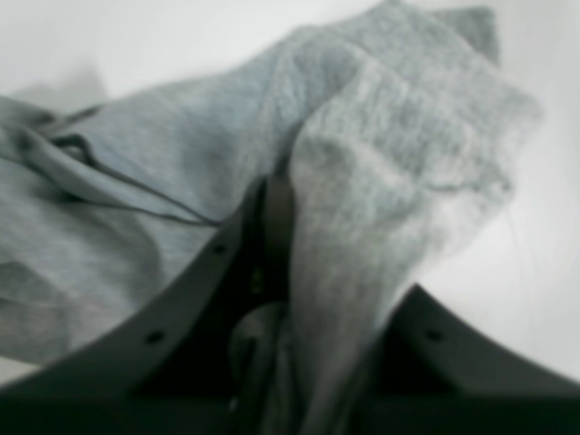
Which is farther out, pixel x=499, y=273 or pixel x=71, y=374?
pixel x=499, y=273

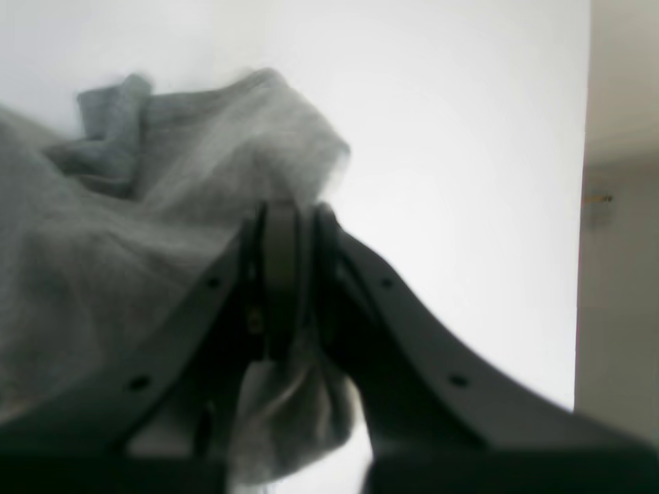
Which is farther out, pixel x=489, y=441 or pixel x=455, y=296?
pixel x=455, y=296

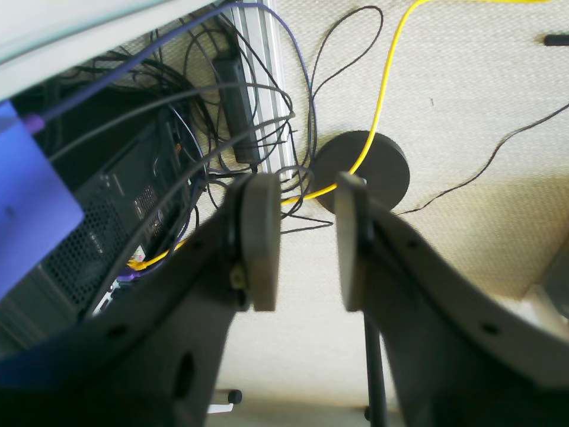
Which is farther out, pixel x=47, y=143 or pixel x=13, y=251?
pixel x=47, y=143

